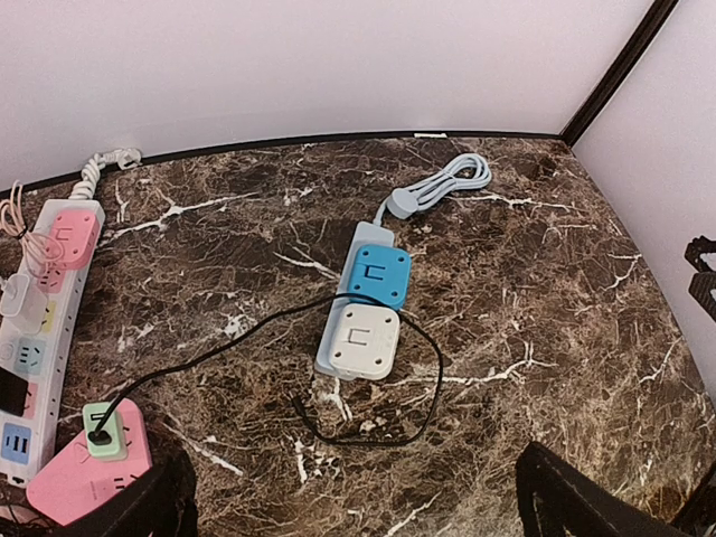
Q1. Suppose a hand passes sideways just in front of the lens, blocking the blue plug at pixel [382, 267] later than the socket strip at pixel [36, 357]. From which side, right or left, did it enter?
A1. left

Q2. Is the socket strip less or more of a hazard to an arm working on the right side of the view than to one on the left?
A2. less

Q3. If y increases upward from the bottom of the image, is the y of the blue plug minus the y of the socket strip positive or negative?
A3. positive

